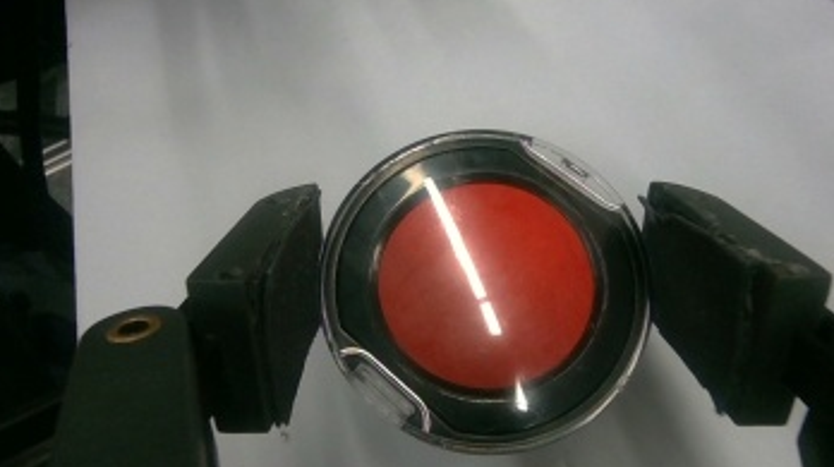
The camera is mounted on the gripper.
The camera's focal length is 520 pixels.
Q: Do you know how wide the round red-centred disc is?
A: 1.4 inches.
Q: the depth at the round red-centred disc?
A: 3.4 inches.
